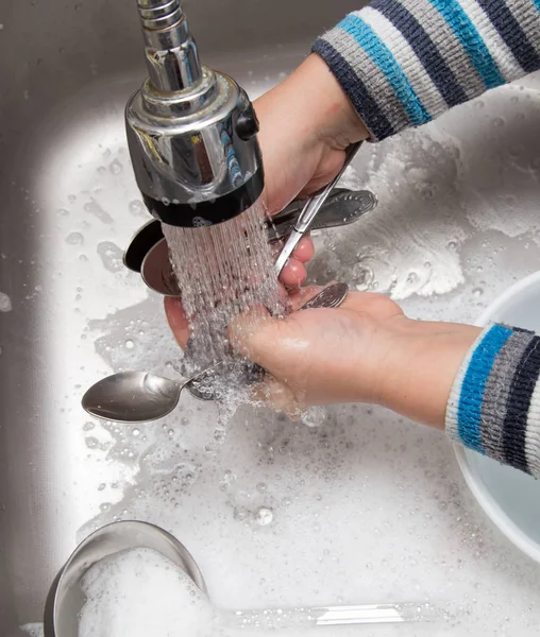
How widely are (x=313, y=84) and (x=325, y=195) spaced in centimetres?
10

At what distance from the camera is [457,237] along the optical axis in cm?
65

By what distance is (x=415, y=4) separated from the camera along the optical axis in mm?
483

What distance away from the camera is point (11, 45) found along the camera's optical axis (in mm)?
622

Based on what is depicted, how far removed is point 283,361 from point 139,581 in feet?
0.77

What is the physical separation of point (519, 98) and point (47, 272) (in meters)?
0.54

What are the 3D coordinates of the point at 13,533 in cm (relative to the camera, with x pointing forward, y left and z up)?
(54, 22, -18)

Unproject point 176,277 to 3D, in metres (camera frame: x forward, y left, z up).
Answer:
(0.50, 0.07, 0.03)

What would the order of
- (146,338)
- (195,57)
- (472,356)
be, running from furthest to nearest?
(146,338)
(472,356)
(195,57)

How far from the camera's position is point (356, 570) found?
55cm

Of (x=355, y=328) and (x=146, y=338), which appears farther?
(x=146, y=338)

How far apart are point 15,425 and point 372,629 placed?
0.36m

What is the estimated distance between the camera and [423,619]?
54 cm

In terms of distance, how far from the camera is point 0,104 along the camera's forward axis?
630 millimetres

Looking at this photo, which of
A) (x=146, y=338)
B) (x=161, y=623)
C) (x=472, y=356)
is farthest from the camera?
(x=146, y=338)

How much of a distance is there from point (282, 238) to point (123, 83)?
0.29 meters

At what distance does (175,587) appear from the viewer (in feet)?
1.76

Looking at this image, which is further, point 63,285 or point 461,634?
point 63,285

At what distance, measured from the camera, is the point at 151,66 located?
255 mm

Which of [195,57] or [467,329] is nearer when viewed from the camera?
[195,57]

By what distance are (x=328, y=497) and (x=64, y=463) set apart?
0.24 meters

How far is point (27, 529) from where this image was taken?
558 mm

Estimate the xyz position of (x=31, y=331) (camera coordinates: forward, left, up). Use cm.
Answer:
(62, 23, -1)
